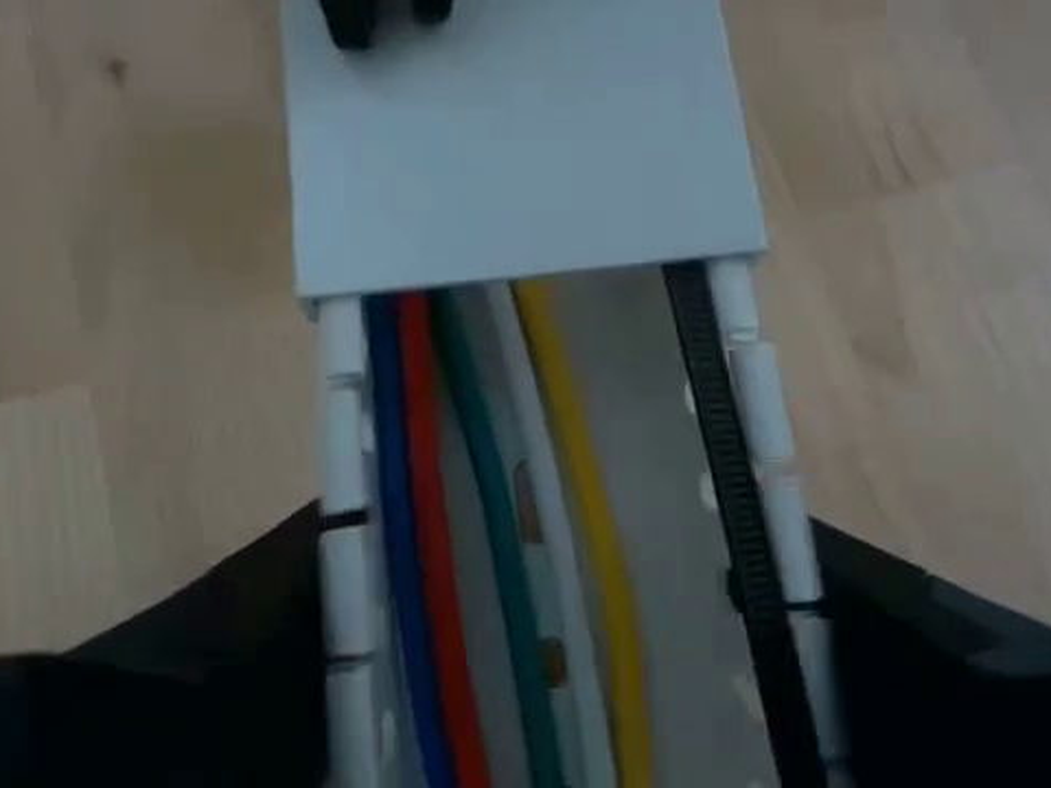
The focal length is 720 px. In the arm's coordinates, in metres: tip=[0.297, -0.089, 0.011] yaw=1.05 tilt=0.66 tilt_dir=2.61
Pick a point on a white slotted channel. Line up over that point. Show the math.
White slotted channel: pixel (340, 441)
Spot straight below the gripper: (543, 519)
Gap right in the image ≈ -0.024 m
Gap up in the image ≈ 0.004 m
Image right, in the arm's axes = (cos(yaw), sin(yaw)) = (cos(1.05), sin(1.05)) = (0.498, 0.867)
Image up, in the arm's axes = (-sin(yaw), cos(yaw)) = (-0.867, 0.498)
Move = gap right · image right + gap up · image up = -0.024 · (0.498, 0.867) + 0.004 · (-0.867, 0.498) = (-0.015, -0.019) m
Goal = tip + move = (0.297, -0.089) + (-0.015, -0.019) = (0.282, -0.108) m
Distance to move = √((-0.015)² + (-0.019)²) = 0.024 m
Lined up before moving (within 0.02 m)? 0.024 ≥ 0.02, so no
